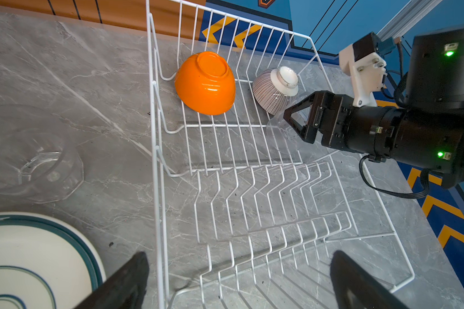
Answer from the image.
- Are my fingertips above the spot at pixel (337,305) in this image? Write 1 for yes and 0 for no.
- 1.
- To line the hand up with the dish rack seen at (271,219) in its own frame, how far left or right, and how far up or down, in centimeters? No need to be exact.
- Aligning the claw with the dish rack seen at (271,219) in the gripper's frame takes 6 centimeters to the right and 16 centimeters down.
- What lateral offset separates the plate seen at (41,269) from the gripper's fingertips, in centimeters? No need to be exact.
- 20 centimeters to the left to line up with the plate seen at (41,269).
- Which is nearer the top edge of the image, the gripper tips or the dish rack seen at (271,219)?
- The dish rack seen at (271,219) is nearer the top of the image than the gripper tips.
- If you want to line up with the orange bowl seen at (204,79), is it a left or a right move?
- From what I can see, left.
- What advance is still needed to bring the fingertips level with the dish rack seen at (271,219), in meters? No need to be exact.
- 0.19 meters along the approach axis.
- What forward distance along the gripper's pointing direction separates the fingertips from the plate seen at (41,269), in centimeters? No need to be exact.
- 6 centimeters from the fingertips.
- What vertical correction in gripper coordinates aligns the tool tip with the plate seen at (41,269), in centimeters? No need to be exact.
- In the gripper frame, the vertical correction needed to align with the plate seen at (41,269) is 10 centimeters down.
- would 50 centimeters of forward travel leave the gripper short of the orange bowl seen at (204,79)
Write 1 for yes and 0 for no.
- 0
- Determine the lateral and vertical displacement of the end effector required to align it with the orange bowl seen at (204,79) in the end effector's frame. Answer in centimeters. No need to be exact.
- The in-plane displacement from the gripper axis to the orange bowl seen at (204,79) amounts to 6 centimeters to the left and 5 centimeters up.
